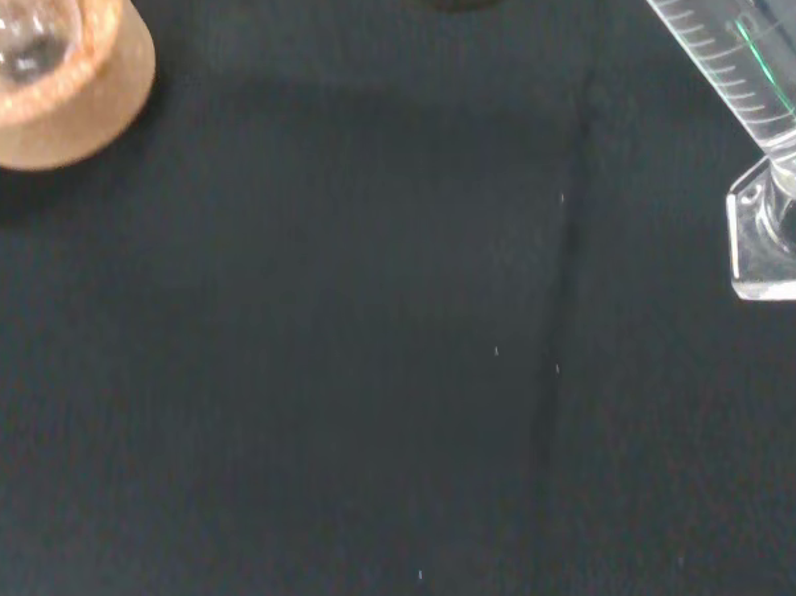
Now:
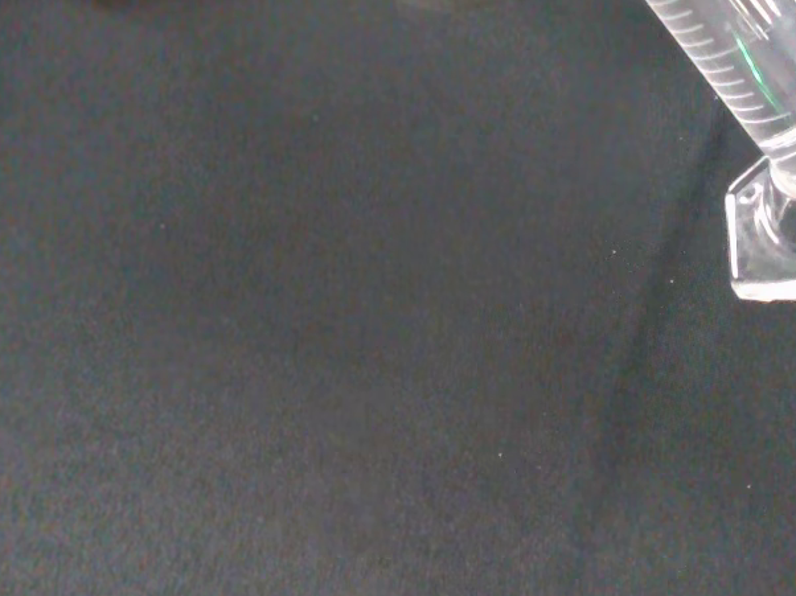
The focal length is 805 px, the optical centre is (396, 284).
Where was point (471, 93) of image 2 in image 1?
[340, 241]
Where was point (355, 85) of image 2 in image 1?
[233, 254]
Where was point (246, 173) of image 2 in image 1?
[140, 352]
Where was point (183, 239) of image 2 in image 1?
[83, 426]
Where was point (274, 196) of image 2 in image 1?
[168, 368]
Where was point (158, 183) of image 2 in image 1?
[57, 377]
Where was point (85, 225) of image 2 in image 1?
out of view
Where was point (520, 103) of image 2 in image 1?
[386, 242]
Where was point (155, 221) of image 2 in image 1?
[56, 413]
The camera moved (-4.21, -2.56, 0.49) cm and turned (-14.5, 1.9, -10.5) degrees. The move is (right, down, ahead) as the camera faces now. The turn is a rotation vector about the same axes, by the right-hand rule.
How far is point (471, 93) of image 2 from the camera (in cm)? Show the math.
Same point in image 1: (340, 241)
Lens distortion: small
Without the rotation = (340, 241) rotated by (14.5, -1.9, 10.5) degrees = (338, 17)
Parallax in x = 338 - 471 = -133 px
Pixels from centre = 338 - 396 = -58 px
Depth = (focal length × move right - pixels from centre × move ahead) / parallax = (805 × (-4.21) - (-58) × 0.49) / (-133) = (-3389.05 - (-28.42)) / (-133) = -3360.63 / (-133) = 25.3 cm
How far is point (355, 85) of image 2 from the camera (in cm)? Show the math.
Same point in image 1: (233, 254)
Lens distortion: small
Without the rotation = (233, 254) rotated by (14.5, -1.9, 10.5) degrees = (225, 9)
Parallax in x = 225 - 355 = -130 px
Pixels from centre = 225 - 396 = -171 px
Depth = (focal length × move right - pixels from centre × move ahead) / parallax = (805 × (-4.21) - (-171) × 0.49) / (-130) = (-3389.05 - (-83.79)) / (-130) = -3305.26 / (-130) = 25.4 cm
